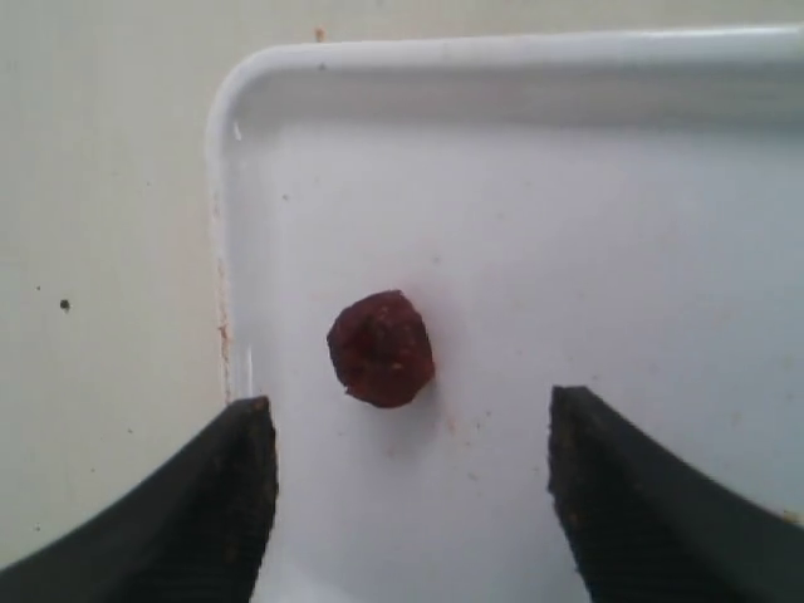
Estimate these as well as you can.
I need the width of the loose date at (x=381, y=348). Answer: About 2.6cm.
